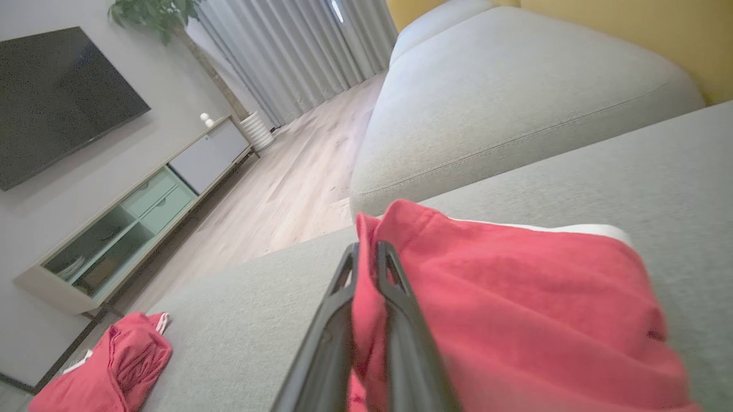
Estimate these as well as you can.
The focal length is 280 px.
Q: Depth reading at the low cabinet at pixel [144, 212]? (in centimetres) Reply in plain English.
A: In camera coordinates, the low cabinet at pixel [144, 212] has a depth of 184 cm.
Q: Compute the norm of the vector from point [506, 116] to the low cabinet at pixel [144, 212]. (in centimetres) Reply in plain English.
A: The real-world distance between point [506, 116] and the low cabinet at pixel [144, 212] is approximately 221 cm.
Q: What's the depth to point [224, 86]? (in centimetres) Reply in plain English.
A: The image puts point [224, 86] at a depth of 292 cm.
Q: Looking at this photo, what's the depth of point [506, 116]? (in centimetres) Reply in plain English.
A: Seen from the camera, point [506, 116] lies at a depth of 44 cm.
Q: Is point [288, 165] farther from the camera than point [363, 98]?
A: no
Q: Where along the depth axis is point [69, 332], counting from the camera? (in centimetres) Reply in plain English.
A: Point [69, 332] is at a depth of 161 cm.
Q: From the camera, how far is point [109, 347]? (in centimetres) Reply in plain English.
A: Point [109, 347] is at a depth of 32 cm.
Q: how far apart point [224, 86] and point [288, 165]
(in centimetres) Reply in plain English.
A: Between point [224, 86] and point [288, 165], the distance is 148 cm.
